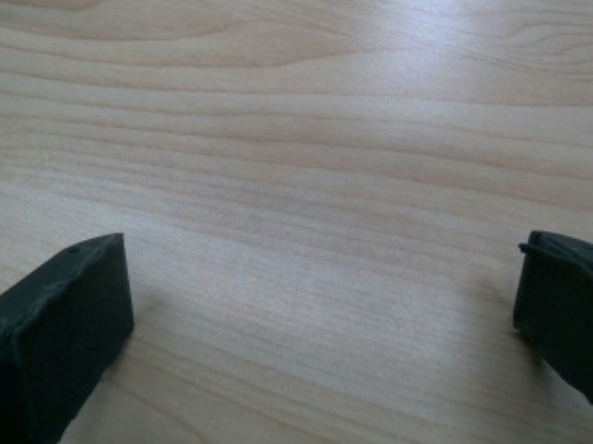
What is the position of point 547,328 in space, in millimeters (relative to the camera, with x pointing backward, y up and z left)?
(-78, -21, -48)

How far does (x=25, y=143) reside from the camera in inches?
4.79

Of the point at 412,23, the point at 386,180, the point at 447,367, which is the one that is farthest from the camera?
the point at 412,23

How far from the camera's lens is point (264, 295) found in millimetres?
101

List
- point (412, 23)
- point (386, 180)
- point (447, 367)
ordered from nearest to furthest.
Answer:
point (447, 367), point (386, 180), point (412, 23)

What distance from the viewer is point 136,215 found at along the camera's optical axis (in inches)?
4.36

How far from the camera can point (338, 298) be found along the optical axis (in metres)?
0.101

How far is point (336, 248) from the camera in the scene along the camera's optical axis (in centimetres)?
10.7

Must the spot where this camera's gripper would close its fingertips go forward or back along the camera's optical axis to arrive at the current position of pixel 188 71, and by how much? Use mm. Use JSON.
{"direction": "forward", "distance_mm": 24}

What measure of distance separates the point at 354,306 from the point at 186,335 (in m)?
0.041

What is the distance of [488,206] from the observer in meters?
0.114

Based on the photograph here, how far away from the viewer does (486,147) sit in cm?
12.3

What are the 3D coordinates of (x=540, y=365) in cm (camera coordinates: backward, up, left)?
(-9.4, -3.3, -5.6)

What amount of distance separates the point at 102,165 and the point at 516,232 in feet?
0.390

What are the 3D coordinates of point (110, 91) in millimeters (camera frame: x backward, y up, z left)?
(-132, 43, 62)

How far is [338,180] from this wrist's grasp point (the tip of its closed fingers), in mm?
20

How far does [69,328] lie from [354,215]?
0.074 m

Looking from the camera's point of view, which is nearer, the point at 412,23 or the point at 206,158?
the point at 206,158

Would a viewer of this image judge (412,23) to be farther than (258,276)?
Yes

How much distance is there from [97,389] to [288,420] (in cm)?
4.4

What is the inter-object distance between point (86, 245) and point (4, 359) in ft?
0.090

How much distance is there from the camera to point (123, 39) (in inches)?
5.64

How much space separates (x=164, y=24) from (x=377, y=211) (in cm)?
10.6

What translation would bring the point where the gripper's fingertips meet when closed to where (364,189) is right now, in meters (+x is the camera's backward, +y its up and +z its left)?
(-0.003, 0.016, -0.013)

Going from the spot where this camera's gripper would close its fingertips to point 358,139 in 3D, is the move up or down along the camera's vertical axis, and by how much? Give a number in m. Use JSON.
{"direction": "up", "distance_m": 0.032}

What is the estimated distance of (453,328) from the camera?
0.320 feet

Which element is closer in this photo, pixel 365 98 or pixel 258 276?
pixel 258 276
